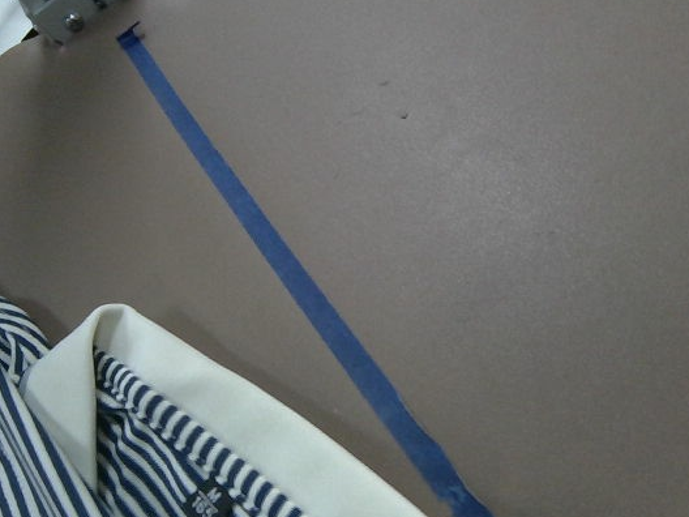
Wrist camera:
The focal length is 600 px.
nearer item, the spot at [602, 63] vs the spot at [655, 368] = The spot at [655, 368].
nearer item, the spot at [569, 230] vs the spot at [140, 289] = The spot at [569, 230].
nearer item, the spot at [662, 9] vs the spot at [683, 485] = The spot at [683, 485].
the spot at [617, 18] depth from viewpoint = 234mm.
